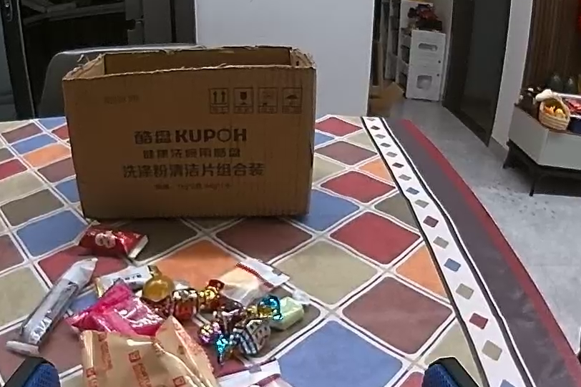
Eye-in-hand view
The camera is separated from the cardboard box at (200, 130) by 39 centimetres.
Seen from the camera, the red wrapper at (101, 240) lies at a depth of 39 centimetres.
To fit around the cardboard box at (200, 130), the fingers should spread 23 centimetres.
